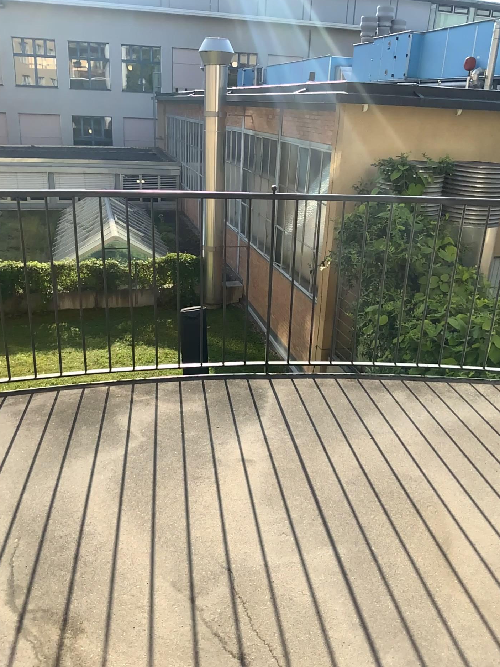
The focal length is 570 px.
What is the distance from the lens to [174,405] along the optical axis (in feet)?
9.57

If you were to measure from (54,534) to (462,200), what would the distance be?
254 centimetres

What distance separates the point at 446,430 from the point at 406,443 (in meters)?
0.26

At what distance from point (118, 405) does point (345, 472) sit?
1.18m

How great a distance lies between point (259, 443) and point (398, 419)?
74 centimetres

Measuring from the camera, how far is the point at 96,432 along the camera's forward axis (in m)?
2.63

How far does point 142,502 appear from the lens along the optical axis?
86.4 inches

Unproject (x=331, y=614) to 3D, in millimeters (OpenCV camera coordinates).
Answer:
(251, 860, 1750)

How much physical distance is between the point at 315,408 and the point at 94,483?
3.91ft

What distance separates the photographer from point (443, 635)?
169 centimetres

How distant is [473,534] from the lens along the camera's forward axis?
2.11 metres

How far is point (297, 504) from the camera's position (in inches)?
87.4

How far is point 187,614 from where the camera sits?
1729mm

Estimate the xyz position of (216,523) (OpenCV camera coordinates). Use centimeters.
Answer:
(-12, 70, 210)

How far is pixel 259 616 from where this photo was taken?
5.67 ft

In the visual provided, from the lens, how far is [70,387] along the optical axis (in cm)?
303

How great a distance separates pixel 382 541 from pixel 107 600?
3.16ft

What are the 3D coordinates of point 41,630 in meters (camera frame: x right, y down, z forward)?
(-0.61, 0.86, 1.66)
